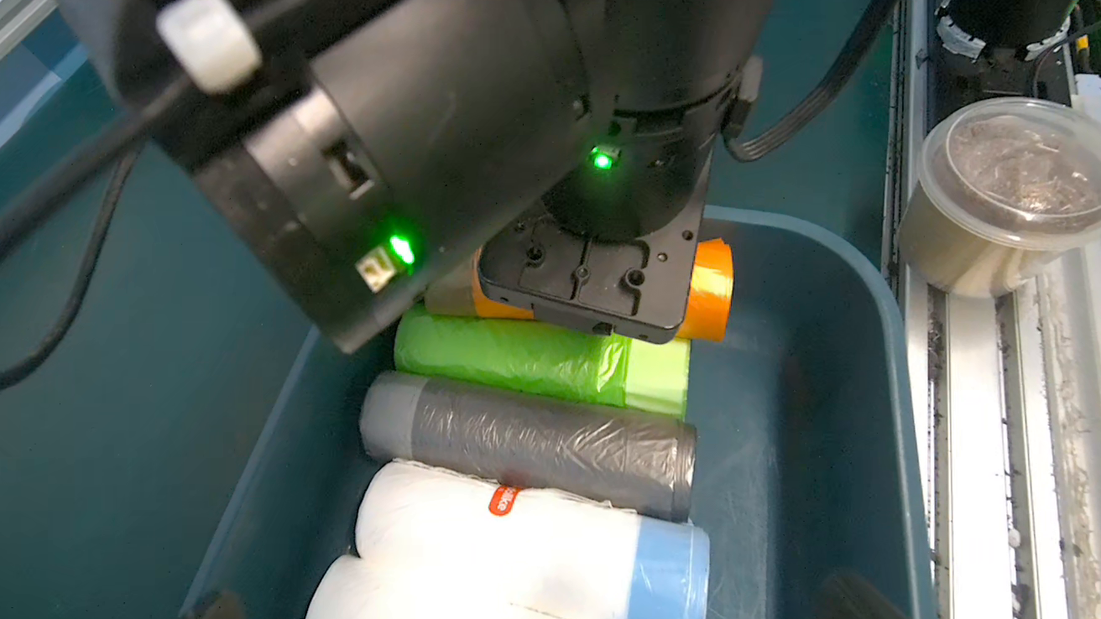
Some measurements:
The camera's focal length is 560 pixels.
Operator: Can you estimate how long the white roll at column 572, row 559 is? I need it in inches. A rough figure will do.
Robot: 6 in
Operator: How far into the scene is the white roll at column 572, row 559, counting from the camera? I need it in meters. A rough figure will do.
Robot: 0.22 m
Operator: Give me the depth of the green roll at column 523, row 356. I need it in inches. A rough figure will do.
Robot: 10 in
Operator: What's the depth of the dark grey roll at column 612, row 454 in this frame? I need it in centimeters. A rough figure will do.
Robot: 24 cm
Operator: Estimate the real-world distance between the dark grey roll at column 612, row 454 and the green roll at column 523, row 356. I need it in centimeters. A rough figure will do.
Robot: 6 cm
